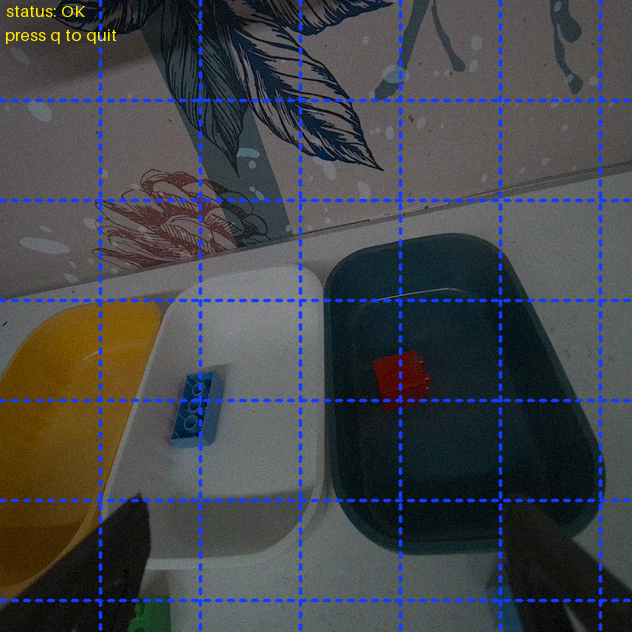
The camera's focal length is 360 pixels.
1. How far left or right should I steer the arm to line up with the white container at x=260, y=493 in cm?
left: 5.2 cm
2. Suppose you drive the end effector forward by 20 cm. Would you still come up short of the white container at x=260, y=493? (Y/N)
N
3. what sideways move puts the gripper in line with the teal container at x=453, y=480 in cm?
right: 9.9 cm
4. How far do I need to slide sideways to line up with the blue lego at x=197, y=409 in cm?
left: 11.7 cm
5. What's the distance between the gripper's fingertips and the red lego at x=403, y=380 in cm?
~21.1 cm
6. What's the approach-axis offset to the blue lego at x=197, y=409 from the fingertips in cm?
~19.6 cm
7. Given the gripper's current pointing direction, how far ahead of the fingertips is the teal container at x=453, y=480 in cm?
~12.6 cm
